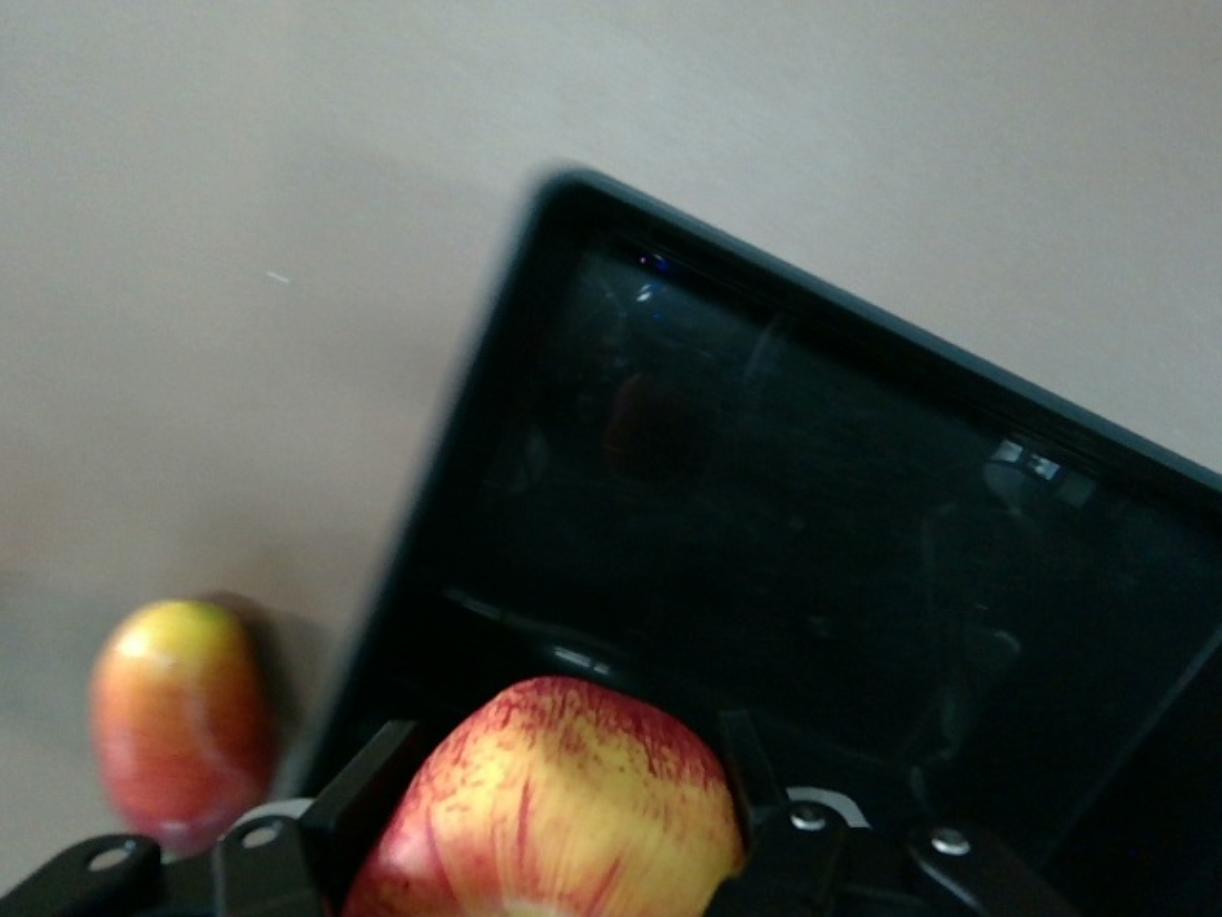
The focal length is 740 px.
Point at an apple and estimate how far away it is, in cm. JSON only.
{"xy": [556, 812], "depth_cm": 11.4}
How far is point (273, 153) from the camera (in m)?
0.27
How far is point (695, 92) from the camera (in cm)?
25.8
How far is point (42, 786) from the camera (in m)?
0.37
